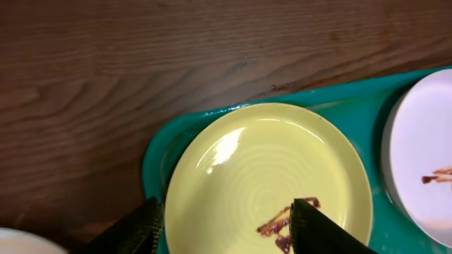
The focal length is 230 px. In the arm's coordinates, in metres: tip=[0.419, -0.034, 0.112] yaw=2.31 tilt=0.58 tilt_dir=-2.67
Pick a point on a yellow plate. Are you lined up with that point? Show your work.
Yellow plate: pixel (261, 176)
Where the gripper would land: (204, 178)
Gap right in the picture ≈ 0.053 m
Gap up in the picture ≈ 0.000 m
Picture right, in the arm's axes = (cos(yaw), sin(yaw)) = (cos(2.31), sin(2.31)) = (-0.674, 0.739)
Picture up, in the arm's axes = (-sin(yaw), cos(yaw)) = (-0.739, -0.674)
Move = gap right · picture right + gap up · picture up = 0.053 · (-0.674, 0.739) + 0.000 · (-0.739, -0.674) = (-0.036, 0.039) m
Target = tip + move = (0.419, -0.034) + (-0.036, 0.039) = (0.383, 0.005) m
Length of the move = √((-0.036)² + 0.039²) = 0.053 m
Lined up (within 0.02 m)? 0.053 ≥ 0.02, so no
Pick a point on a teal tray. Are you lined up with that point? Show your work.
Teal tray: pixel (360, 106)
Where the gripper would land: (204, 178)
Gap right in the picture ≈ 0.162 m
Gap up in the picture ≈ 0.071 m
Picture right, in the arm's axes = (cos(yaw), sin(yaw)) = (cos(2.31), sin(2.31)) = (-0.674, 0.739)
Picture up, in the arm's axes = (-sin(yaw), cos(yaw)) = (-0.739, -0.674)
Move = gap right · picture right + gap up · picture up = 0.162 · (-0.674, 0.739) + 0.071 · (-0.739, -0.674) = (-0.162, 0.072) m
Target = tip + move = (0.419, -0.034) + (-0.162, 0.072) = (0.257, 0.038) m
Length of the move = √((-0.162)² + 0.072²) = 0.177 m
Lined up (within 0.02 m)? 0.177 ≥ 0.02, so no
